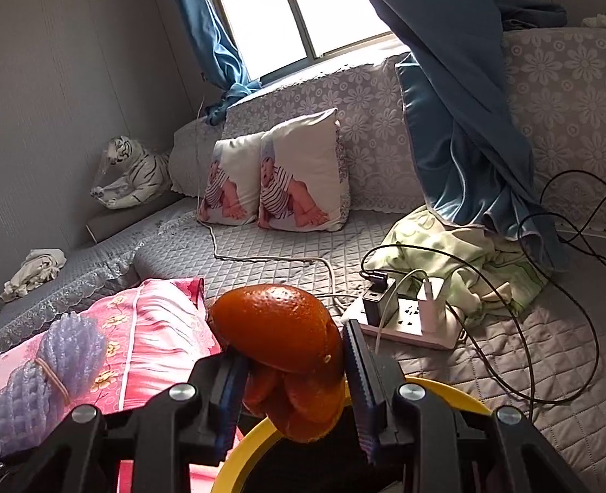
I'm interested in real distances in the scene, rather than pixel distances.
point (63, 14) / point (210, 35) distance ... 143.8 centimetres.
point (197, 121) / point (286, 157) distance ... 123.6 centimetres.
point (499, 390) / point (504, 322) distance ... 13.6 centimetres.
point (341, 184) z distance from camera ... 99.8 centimetres.
